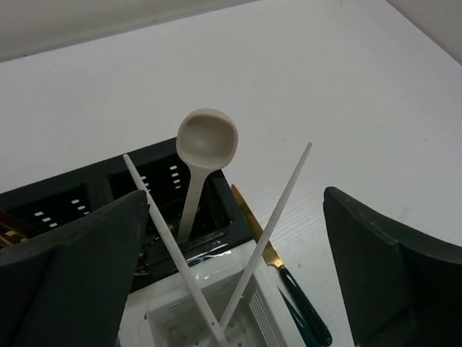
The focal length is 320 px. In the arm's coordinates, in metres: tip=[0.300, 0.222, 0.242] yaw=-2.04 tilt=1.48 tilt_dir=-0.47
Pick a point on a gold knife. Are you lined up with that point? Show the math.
Gold knife: pixel (321, 332)
Where the gripper would land if lowered straight down: (233, 256)
Gap right in the image ~ 0.087 m
Gap up in the image ~ -0.036 m
Image right, in the arm's axes = (cos(yaw), sin(yaw)) = (cos(-2.04), sin(-2.04)) = (-0.452, -0.892)
Image up, in the arm's axes = (-sin(yaw), cos(yaw)) = (0.892, -0.452)
Move = gap right * image right + gap up * image up = 0.087 * (-0.452, -0.892) + (-0.036) * (0.892, -0.452) = (-0.071, -0.061) m
New position = tip + move = (0.300, 0.222) + (-0.071, -0.061) = (0.229, 0.161) m
Distance to move = sqrt((-0.071)**2 + (-0.061)**2) = 0.094 m
Lined up (within 0.02 m)? 0.094 >= 0.02, so no
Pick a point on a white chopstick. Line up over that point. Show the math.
White chopstick: pixel (256, 256)
Where the gripper would land if lowered straight down: (233, 256)
Gap right in the image ~ 0.016 m
Gap up in the image ~ 0.000 m
Image right, in the arm's axes = (cos(yaw), sin(yaw)) = (cos(-2.04), sin(-2.04)) = (-0.452, -0.892)
Image up, in the arm's axes = (-sin(yaw), cos(yaw)) = (0.892, -0.452)
Move = gap right * image right + gap up * image up = 0.016 * (-0.452, -0.892) + 0.000 * (0.892, -0.452) = (-0.007, -0.014) m
New position = tip + move = (0.300, 0.222) + (-0.007, -0.014) = (0.293, 0.208) m
Distance to move = sqrt((-0.007)**2 + (-0.014)**2) = 0.016 m
Lined up to begin with (within 0.02 m)? 0.016 < 0.02, so yes
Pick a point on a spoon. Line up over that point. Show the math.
Spoon: pixel (207, 133)
Where the gripper would land if lowered straight down: (233, 256)
Gap right in the image ~ -0.021 m
Gap up in the image ~ 0.078 m
Image right, in the arm's axes = (cos(yaw), sin(yaw)) = (cos(-2.04), sin(-2.04)) = (-0.452, -0.892)
Image up, in the arm's axes = (-sin(yaw), cos(yaw)) = (0.892, -0.452)
Move = gap right * image right + gap up * image up = -0.021 * (-0.452, -0.892) + 0.078 * (0.892, -0.452) = (0.079, -0.017) m
New position = tip + move = (0.300, 0.222) + (0.079, -0.017) = (0.379, 0.205) m
Distance to move = sqrt(0.079**2 + (-0.017)**2) = 0.081 m
Lined up to begin with (within 0.02 m)? 0.081 >= 0.02, so no
